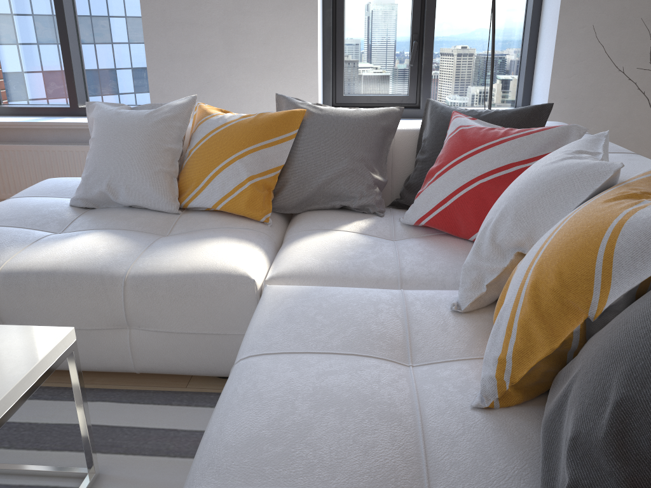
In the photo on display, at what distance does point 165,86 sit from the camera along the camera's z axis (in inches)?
130

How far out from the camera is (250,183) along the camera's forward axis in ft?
7.02

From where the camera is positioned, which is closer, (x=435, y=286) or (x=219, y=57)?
(x=435, y=286)

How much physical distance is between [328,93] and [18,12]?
2095 mm

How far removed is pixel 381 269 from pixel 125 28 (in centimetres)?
285

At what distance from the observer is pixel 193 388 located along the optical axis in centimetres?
186

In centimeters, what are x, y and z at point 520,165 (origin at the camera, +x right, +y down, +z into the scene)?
(63, -25, 182)

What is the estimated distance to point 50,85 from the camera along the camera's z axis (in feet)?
12.5

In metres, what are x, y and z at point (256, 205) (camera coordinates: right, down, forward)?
(-0.26, -0.15, 2.14)

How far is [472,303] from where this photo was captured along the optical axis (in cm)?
139

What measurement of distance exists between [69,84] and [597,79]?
3.23m

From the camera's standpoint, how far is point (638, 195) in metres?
1.05

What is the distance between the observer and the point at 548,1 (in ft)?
10.5

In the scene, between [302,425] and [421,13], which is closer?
[302,425]

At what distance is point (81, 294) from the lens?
1.72 meters

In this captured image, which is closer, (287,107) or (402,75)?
(287,107)

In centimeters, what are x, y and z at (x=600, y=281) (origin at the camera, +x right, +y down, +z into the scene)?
(46, 6, 95)

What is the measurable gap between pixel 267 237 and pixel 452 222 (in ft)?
2.16

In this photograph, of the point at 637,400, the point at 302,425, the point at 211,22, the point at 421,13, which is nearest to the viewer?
the point at 637,400

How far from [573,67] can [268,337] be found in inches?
103

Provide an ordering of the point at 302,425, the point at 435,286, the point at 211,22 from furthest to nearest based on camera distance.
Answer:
the point at 211,22 > the point at 435,286 > the point at 302,425

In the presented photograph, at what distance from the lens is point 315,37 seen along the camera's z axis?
3156 mm

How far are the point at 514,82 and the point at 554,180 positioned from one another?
2.56 metres
